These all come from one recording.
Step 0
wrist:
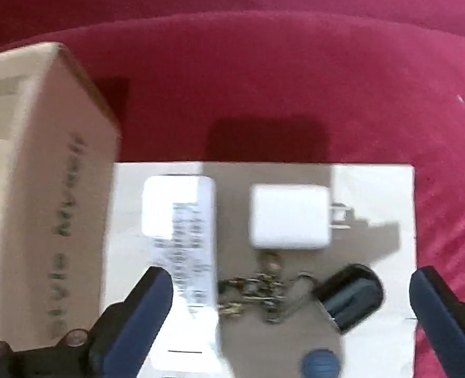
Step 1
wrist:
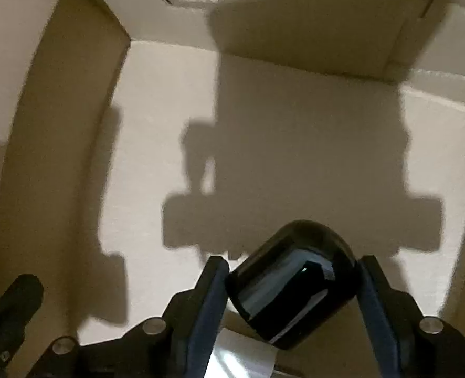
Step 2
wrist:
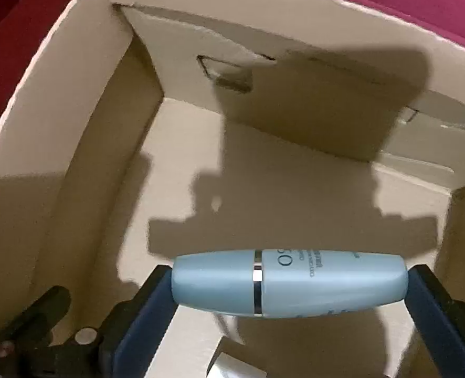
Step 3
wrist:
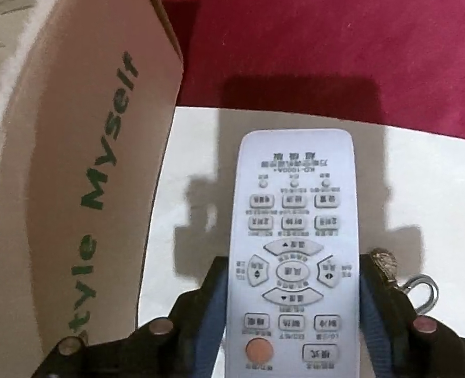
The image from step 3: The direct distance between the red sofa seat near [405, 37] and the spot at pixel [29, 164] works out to 21.6 cm.
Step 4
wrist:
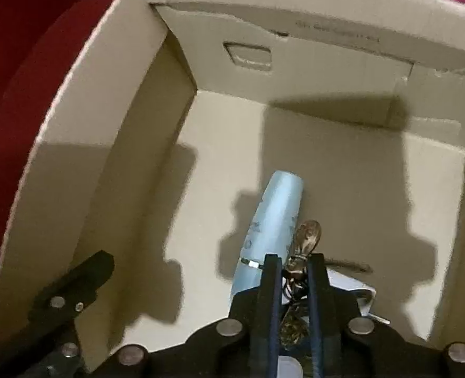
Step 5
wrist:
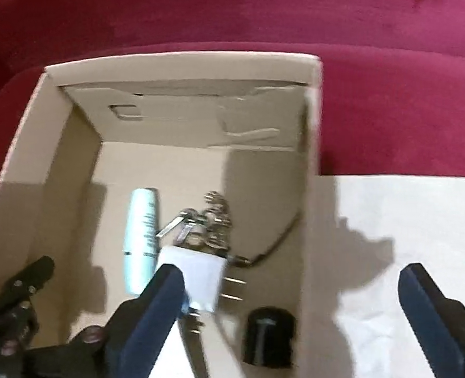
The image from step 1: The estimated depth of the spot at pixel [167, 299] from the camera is 16.0 cm.
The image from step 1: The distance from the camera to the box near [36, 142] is 12.2 cm.
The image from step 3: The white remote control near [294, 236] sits 10.9 cm from the camera.
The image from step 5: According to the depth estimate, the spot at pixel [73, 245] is 27.9 cm from the camera.
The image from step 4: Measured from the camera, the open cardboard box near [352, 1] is 10.7 cm away.
